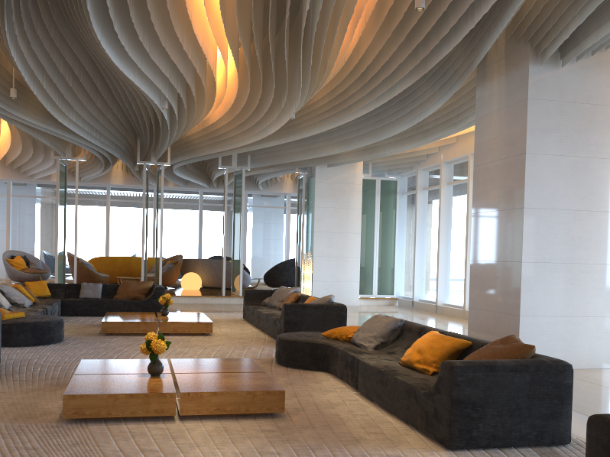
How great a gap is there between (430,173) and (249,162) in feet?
14.9

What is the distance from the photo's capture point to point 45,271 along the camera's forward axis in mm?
20392

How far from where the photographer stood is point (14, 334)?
27.3ft

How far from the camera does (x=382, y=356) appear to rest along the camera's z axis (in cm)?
642

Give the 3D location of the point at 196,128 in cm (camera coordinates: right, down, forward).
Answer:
(-240, -220, 1509)

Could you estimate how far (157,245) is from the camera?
56.3ft

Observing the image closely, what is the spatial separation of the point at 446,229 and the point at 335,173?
130 inches

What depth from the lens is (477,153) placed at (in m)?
9.01

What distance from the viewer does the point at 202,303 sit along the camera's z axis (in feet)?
54.9

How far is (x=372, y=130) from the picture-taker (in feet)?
43.3

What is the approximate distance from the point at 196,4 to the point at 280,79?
291 cm

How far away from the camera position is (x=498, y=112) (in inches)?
336

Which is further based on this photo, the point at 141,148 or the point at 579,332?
the point at 141,148

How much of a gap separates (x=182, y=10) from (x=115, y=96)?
4.17 m

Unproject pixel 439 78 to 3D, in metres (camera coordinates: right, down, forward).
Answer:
(1.88, -2.10, 9.69)

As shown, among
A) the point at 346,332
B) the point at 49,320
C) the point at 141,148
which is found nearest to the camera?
the point at 346,332

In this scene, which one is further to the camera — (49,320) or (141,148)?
(141,148)

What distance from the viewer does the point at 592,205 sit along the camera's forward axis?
8.07 metres

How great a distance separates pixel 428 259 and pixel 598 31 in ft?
33.2

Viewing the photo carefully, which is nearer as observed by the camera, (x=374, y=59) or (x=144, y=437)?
(x=144, y=437)

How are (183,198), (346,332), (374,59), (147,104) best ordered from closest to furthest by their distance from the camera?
1. (346,332)
2. (374,59)
3. (147,104)
4. (183,198)

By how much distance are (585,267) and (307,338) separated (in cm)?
341

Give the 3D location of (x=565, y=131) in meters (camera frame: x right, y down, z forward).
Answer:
(3.03, -1.13, 8.01)
